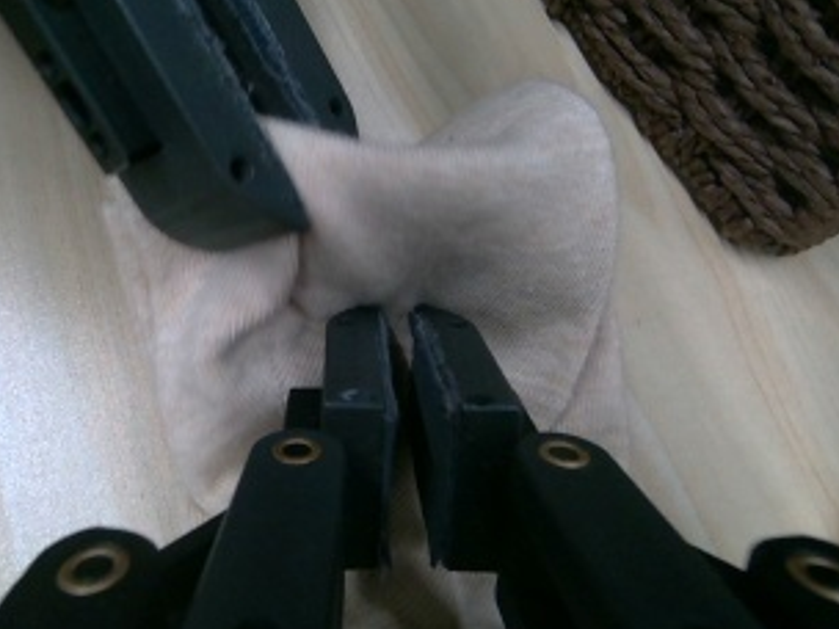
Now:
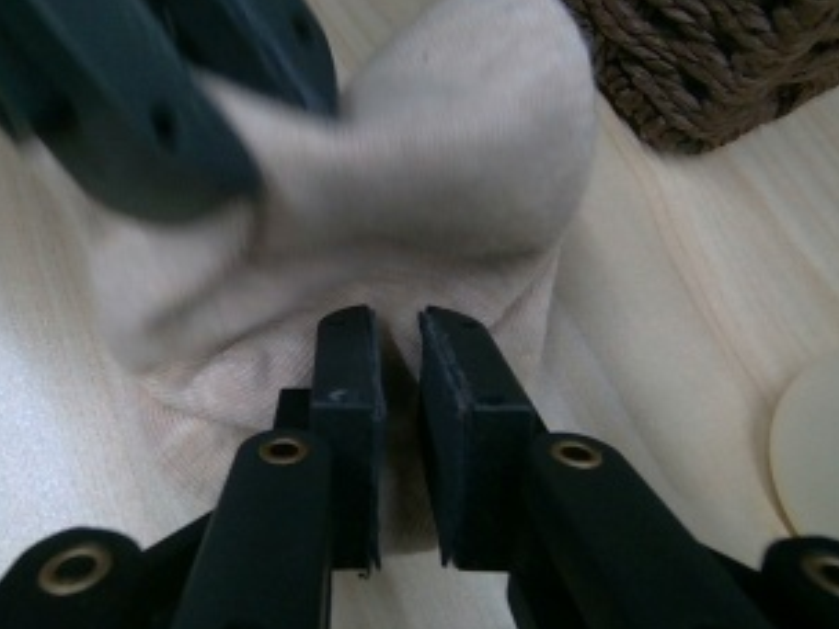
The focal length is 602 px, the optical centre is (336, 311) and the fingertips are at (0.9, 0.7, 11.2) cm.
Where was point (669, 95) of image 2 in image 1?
[760, 198]
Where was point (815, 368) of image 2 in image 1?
out of view
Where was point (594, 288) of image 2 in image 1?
[671, 389]
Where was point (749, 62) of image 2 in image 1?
out of view
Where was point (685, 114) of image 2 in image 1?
[776, 219]
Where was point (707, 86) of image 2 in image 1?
[806, 197]
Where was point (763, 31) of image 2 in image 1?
out of view
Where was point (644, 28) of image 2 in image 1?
[741, 130]
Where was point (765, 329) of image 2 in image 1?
out of view
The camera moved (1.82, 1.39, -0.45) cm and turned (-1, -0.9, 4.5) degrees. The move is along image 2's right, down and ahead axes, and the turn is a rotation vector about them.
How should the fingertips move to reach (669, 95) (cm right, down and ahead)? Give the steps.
Same point in image 1: (760, 198)
Lens distortion: small
With the camera's turn undone = (760, 198) rotated by (1, 0.9, -4.5) degrees = (765, 152)
Shift in x = 765 - 669 = 96 px
Pixels from centre = 765 - 336 = 429 px
Depth = (focal length * move right - pixels from centre * move ahead) / shift = (602 * 1.82 - 429 * (-0.45)) / 96 = (1095.64 - (-193.05)) / 96 = 1288.69 / 96 = 13.4 cm
Right of the camera = (x - centre x) * depth / focal length = (669 - 336) * 13.4 / 602 = 7.4 cm
Down from the camera = (y - centre y) * depth / focal length = (95 - 311) * 13.4 / 602 = -4.8 cm
From the fingertips = (right, down, depth) - fingertips = (7.4, -4.8, 13.4) - (0.9, 0.7, 11.2) = (6.5, -5.5, 2.2) cm
Between the fingers? no
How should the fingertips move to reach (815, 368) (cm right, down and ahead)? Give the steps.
Same point in image 1: out of view, so can't triangulate
Depth by eye ~ 12.2 cm
Right of the camera = (x - centre x) * depth / focal length = (815 - 336) * 12.2 / 602 = 9.7 cm
Down from the camera = (y - centre y) * depth / focal length = (368 - 311) * 12.2 / 602 = 1.2 cm
From the fingertips = (right, down, depth) - fingertips = (9.7, 1.2, 12.2) - (0.9, 0.7, 11.2) = (8.8, 0.5, 1.0) cm
Between the fingers? no
